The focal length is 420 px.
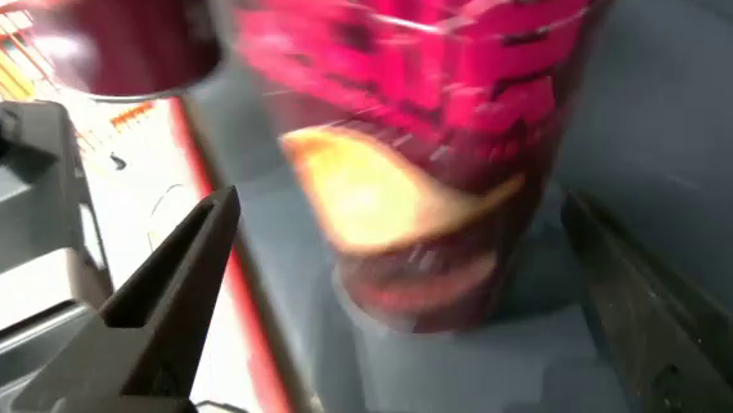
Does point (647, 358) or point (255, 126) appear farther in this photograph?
point (255, 126)

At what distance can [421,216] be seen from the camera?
0.302 ft

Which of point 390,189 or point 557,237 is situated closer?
point 390,189

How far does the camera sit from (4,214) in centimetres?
39.5

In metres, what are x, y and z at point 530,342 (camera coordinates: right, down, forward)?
(0.065, 0.054, 0.164)

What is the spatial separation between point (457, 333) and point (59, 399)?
0.135 metres

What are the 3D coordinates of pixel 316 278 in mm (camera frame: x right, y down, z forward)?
(-22, 32, 184)

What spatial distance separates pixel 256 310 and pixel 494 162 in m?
0.134

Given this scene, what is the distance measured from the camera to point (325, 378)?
0.529ft

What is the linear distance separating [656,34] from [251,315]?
29.0cm

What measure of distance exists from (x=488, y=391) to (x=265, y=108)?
0.633 ft

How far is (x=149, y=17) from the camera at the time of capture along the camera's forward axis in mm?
142

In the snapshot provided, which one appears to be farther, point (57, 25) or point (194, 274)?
point (57, 25)

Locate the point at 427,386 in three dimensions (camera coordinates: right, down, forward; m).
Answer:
(0.023, 0.069, 0.157)

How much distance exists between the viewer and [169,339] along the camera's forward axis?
0.078 m

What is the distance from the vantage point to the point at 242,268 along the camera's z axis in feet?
0.624

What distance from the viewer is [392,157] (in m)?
0.079

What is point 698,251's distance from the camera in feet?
0.593

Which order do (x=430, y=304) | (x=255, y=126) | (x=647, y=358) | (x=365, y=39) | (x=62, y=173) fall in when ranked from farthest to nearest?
1. (x=62, y=173)
2. (x=255, y=126)
3. (x=430, y=304)
4. (x=647, y=358)
5. (x=365, y=39)

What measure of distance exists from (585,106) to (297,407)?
212 millimetres

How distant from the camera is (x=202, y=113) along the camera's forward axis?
0.251m

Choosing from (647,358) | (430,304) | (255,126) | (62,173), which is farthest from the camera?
(62,173)
